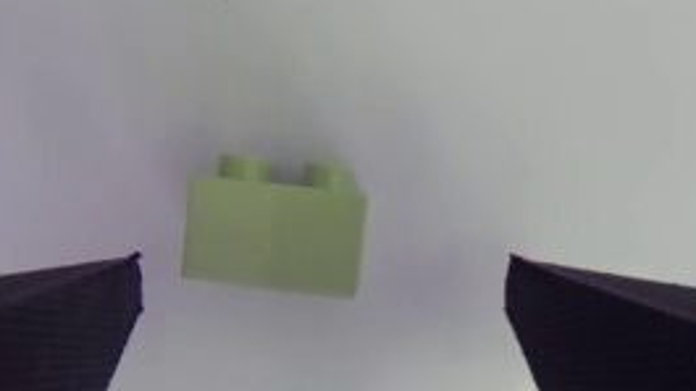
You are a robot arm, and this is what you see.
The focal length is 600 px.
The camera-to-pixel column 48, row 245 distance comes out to 133 mm.
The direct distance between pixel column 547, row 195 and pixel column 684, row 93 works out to 47 mm.
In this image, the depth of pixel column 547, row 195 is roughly 134 mm.
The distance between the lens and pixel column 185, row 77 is 133 mm.
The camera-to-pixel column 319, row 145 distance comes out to 134 mm.
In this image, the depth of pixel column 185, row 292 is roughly 134 mm.
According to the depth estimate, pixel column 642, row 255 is 135 mm from the camera.
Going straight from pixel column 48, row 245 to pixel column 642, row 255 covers 145 mm.
